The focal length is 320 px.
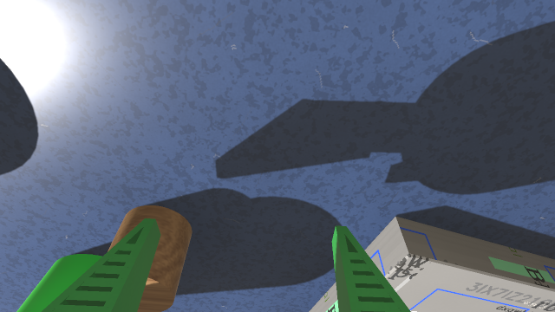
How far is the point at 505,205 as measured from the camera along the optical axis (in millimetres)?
140

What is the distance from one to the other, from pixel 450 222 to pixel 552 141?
2.01 inches

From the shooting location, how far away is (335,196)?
137mm

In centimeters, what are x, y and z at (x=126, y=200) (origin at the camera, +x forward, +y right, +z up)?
(14.0, -6.6, -2.0)

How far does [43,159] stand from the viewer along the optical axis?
126 millimetres

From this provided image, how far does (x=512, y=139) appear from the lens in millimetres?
118

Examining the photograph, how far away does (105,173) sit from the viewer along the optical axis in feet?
0.427

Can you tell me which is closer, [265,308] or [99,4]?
[99,4]

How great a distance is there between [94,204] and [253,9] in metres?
0.110

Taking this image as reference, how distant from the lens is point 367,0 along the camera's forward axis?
0.089 meters

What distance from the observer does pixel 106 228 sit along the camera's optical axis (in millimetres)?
152

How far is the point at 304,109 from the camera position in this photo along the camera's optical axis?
0.111m

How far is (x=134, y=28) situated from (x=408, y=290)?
15.0 cm

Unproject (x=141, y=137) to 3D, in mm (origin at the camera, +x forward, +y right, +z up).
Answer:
(119, -50, 7)

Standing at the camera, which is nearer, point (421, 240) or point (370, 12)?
point (370, 12)

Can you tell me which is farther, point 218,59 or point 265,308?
point 265,308

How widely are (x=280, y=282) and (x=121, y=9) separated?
151mm
